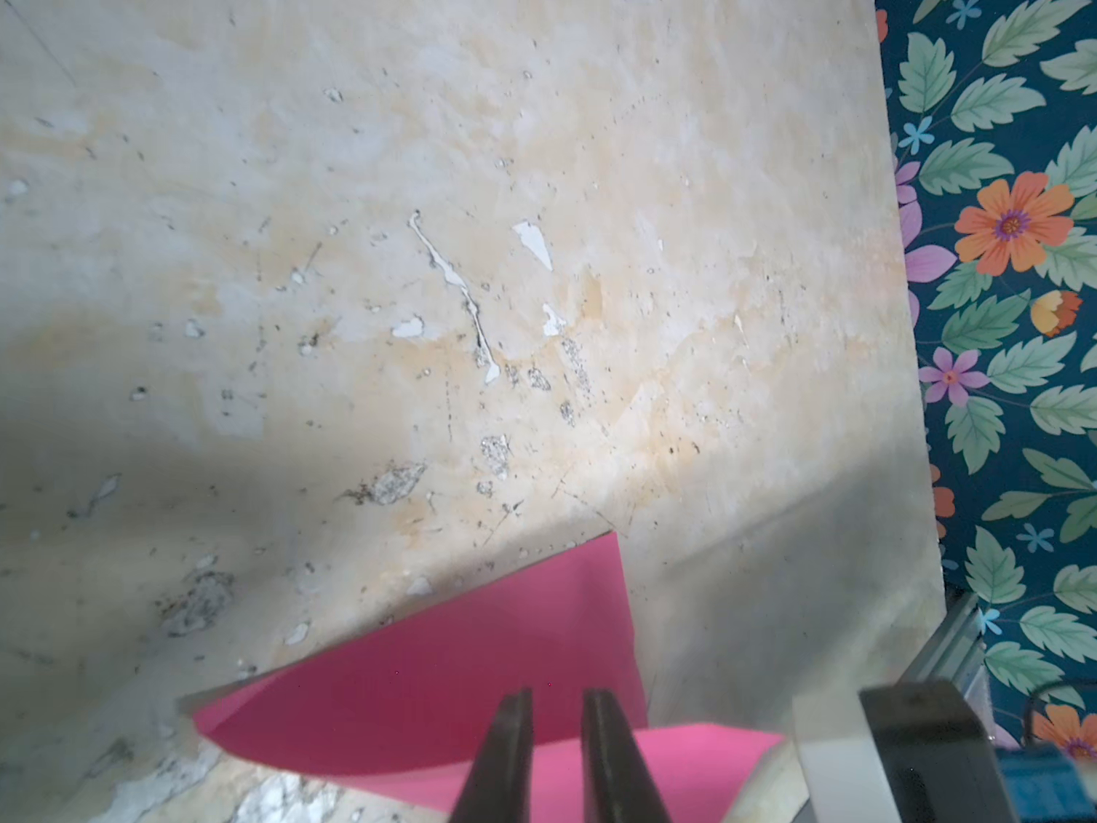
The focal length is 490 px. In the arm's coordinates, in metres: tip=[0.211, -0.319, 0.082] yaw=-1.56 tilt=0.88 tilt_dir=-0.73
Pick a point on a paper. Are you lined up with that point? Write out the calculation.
Paper: at (542, 616)
Spot straight below the gripper: (417, 641)
Offset right in the picture ~ 0.048 m
Offset up in the picture ~ 0.001 m
Picture right, in the arm's axes = (cos(yaw), sin(yaw)) = (cos(-1.56), sin(-1.56)) = (0.011, -1.000)
Picture up, in the arm's axes = (-sin(yaw), cos(yaw)) = (1.000, 0.011)
Move = offset right * picture right + offset up * picture up = 0.048 * (0.011, -1.000) + 0.001 * (1.000, 0.011) = (0.002, -0.048) m
New position = tip + move = (0.211, -0.319) + (0.002, -0.048) = (0.213, -0.367) m
Length of the move = sqrt(0.002**2 + (-0.048)**2) = 0.048 m
Lined up (within 0.02 m)? 0.048 >= 0.02, so no
